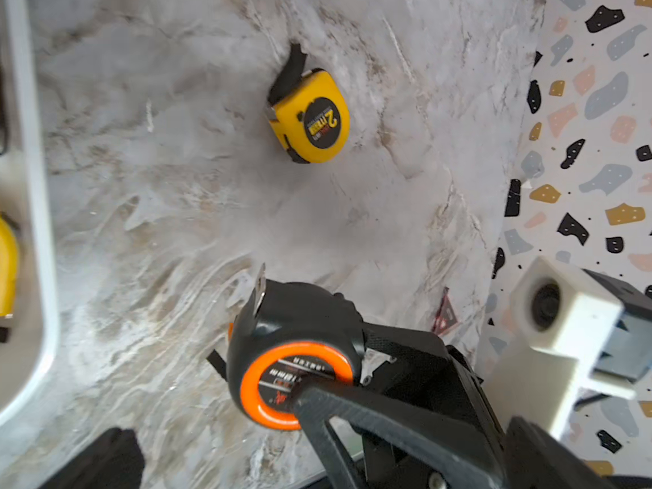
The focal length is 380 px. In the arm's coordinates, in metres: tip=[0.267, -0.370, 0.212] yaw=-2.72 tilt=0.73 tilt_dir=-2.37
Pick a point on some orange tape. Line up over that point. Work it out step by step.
Orange tape: at (288, 339)
Where the gripper would land: (122, 254)
Offset right in the image ≈ 0.019 m
Offset up in the image ≈ 0.003 m
Image right, in the arm's axes = (cos(yaw), sin(yaw)) = (cos(-2.72), sin(-2.72)) = (-0.912, -0.409)
Image up, in the arm's axes = (-sin(yaw), cos(yaw)) = (0.409, -0.912)
Move = offset right * image right + offset up * image up = 0.019 * (-0.912, -0.409) + 0.003 * (0.409, -0.912) = (-0.016, -0.011) m
Target = tip + move = (0.267, -0.370) + (-0.016, -0.011) = (0.251, -0.381) m
Distance to move = sqrt((-0.016)^2 + (-0.011)^2) = 0.019 m
Already lined up (within 0.02 m)? 0.019 < 0.02, so yes
